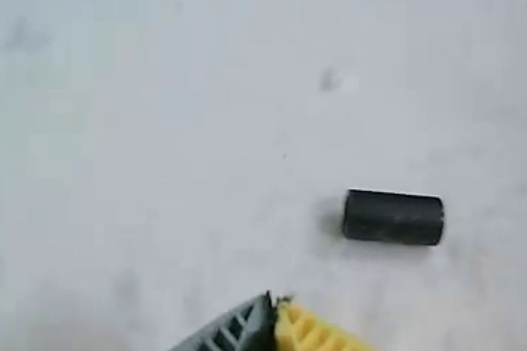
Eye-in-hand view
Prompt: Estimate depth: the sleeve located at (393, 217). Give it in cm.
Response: About 22.9 cm

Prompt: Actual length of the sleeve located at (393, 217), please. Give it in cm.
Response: About 3.7 cm

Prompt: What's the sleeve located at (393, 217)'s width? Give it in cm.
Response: About 1.9 cm

